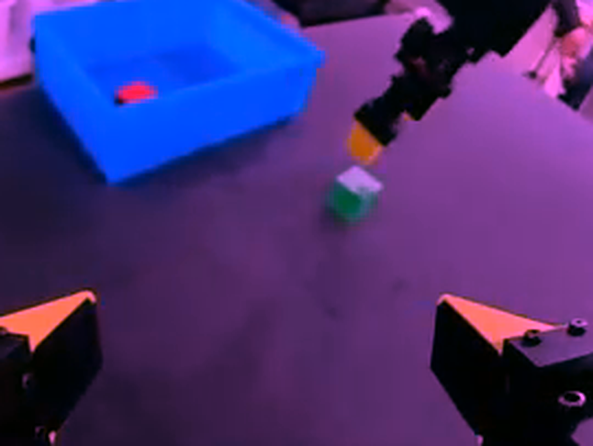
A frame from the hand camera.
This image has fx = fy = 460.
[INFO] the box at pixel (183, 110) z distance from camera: 333 mm
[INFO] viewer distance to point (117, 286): 279 mm
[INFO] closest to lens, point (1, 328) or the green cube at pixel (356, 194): point (1, 328)
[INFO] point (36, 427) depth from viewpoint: 73 mm
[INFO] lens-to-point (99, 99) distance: 287 mm
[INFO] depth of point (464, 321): 103 mm
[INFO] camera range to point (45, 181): 313 mm
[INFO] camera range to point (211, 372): 260 mm
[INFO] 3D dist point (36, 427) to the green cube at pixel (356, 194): 313 mm
